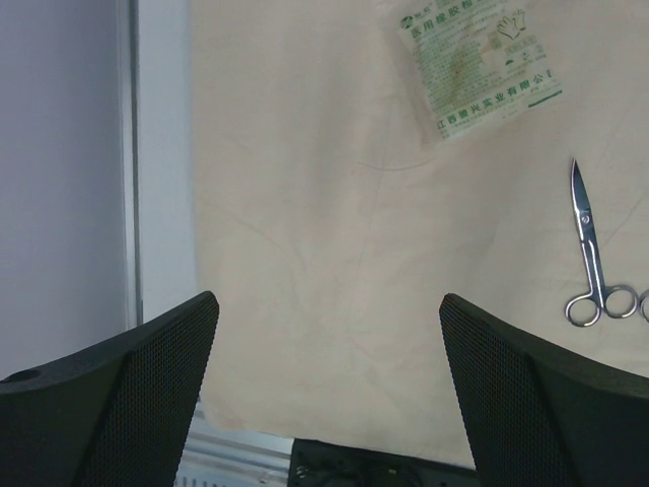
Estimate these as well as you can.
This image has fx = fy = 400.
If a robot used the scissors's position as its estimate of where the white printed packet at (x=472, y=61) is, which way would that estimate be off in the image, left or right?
Right.
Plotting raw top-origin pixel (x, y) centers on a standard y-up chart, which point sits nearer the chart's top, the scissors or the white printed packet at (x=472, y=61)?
The scissors.
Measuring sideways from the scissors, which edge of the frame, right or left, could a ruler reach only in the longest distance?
Left.
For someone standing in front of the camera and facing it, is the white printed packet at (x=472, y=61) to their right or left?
Left.
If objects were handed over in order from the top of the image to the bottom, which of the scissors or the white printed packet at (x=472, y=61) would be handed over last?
The scissors.
